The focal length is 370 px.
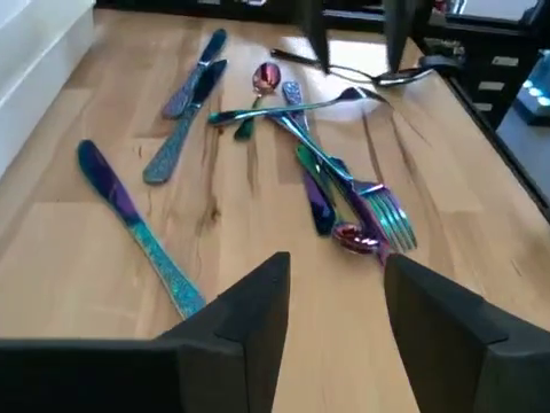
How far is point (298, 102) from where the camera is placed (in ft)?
1.286

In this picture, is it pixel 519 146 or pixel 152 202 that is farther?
pixel 519 146

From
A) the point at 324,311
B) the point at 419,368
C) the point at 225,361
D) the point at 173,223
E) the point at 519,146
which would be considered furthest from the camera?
the point at 519,146

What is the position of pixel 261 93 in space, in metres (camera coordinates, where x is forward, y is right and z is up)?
(0.402, -0.013, 0.121)

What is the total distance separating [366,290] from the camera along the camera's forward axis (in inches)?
9.32

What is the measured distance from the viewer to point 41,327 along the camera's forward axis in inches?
8.20

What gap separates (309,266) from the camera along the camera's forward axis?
9.74 inches

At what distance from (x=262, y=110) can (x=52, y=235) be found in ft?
0.688

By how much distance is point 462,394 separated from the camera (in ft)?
0.201

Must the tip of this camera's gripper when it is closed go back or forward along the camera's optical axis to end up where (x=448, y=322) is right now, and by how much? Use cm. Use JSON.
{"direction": "back", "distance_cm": 4.3}

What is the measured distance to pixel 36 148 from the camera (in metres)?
0.312

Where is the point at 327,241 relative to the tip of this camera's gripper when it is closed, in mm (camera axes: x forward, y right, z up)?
(156, 20, -5)

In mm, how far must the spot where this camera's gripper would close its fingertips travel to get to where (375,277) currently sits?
148

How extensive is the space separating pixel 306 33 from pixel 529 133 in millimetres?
2278

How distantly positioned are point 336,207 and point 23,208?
222 millimetres

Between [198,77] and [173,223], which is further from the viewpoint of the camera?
[198,77]

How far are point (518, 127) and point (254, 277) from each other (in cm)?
244.7

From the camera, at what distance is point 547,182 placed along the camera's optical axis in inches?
66.78

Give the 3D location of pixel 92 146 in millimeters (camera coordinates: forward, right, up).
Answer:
(317, -151, 50)

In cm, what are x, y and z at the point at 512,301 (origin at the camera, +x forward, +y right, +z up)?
(23.7, 16.1, -6.4)

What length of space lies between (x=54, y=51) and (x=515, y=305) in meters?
0.419

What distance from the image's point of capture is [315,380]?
0.643 ft

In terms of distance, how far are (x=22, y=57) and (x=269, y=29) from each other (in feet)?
0.998

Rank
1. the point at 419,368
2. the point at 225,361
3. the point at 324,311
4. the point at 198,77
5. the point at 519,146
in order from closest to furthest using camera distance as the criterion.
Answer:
1. the point at 225,361
2. the point at 419,368
3. the point at 324,311
4. the point at 198,77
5. the point at 519,146

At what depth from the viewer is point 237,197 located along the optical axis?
0.290m

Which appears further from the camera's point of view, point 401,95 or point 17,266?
point 401,95

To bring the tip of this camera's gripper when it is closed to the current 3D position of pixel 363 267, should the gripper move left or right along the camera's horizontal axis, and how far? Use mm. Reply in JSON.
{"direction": "right", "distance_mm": 43}
